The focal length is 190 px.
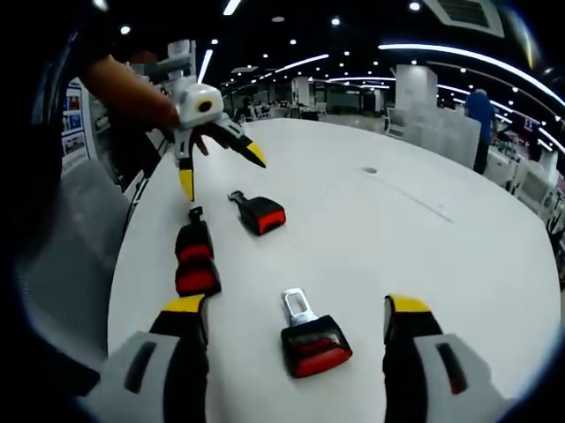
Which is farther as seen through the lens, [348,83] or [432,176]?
[348,83]

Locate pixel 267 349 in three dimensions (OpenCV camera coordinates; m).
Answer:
(-0.019, 0.119, 0.135)

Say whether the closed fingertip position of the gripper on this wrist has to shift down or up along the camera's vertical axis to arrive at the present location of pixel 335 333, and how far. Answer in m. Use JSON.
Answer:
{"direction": "down", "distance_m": 0.028}

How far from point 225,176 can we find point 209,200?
0.125 m

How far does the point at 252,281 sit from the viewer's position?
0.656 feet

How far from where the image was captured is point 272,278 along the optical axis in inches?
8.01

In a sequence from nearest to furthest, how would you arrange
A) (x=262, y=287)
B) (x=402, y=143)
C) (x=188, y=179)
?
(x=262, y=287) → (x=188, y=179) → (x=402, y=143)

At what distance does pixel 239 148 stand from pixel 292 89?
20.015ft

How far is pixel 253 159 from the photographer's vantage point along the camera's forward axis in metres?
0.301

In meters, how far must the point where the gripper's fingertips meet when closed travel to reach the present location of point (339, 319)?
0.067

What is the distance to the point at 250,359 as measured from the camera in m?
0.126

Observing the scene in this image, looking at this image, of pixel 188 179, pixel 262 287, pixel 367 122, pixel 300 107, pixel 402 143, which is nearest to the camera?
pixel 262 287

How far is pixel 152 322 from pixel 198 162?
592 mm

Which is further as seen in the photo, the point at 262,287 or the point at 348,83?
the point at 348,83

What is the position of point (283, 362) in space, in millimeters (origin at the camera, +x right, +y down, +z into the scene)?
(-4, 127, 124)

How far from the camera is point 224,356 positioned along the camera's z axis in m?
0.127

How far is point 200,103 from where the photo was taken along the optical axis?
8.58 inches

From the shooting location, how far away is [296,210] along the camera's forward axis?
0.315 m

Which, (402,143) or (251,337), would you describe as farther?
(402,143)

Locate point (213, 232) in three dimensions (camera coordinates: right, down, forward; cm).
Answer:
(-11.9, 2.6, 27.6)

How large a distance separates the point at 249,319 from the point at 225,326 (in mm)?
26

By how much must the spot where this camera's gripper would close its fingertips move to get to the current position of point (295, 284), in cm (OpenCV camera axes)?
(0.3, 1.3, 7.0)

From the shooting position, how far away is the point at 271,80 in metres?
4.977

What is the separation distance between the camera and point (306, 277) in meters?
0.202

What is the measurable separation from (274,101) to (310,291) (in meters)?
6.204

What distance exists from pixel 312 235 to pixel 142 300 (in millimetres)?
252

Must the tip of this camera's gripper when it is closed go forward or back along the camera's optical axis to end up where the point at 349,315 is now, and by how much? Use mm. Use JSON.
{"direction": "forward", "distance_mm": 32}
